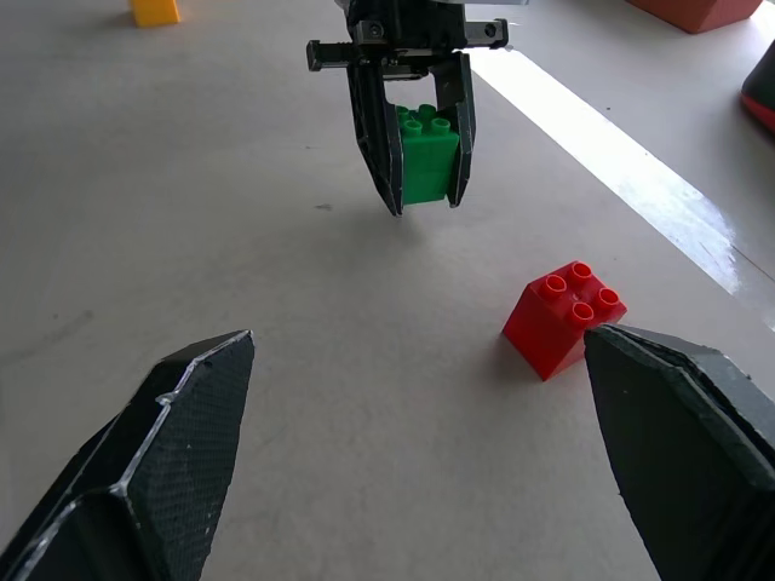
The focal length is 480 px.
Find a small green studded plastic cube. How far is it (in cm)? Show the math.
Position in the image: (429, 139)
Edges: (426, 104), (433, 199)
Apparent size = sqrt((433 - 426)^2 + (199 - 104)^2) = 95 px
True size ≈ 4.7 cm
Distance from the camera = focal length * true size / apparent size = 480 * 4.7 / 95 = 23.7 cm
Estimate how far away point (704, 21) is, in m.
0.427
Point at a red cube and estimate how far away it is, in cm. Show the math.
Position in the image: (569, 301)
Edges: (522, 353), (598, 278)
Apparent size = sqrt((598 - 522)^2 + (353 - 278)^2) = 107 px
True size ≈ 4.4 cm
Distance from the camera = focal length * true size / apparent size = 480 * 4.4 / 107 = 19.7 cm
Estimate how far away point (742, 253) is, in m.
0.266
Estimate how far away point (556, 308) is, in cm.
18.6
